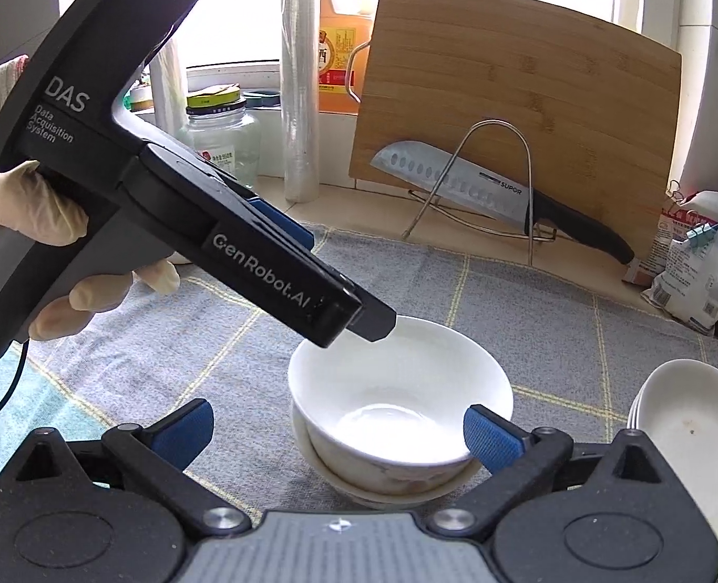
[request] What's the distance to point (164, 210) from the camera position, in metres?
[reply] around 0.097 metres
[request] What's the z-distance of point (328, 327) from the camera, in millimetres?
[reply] around 123 millimetres
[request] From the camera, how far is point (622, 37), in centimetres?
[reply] around 28.2 centimetres
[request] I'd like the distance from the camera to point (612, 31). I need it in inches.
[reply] around 11.2 inches
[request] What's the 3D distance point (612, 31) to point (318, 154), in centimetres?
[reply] around 39.5 centimetres
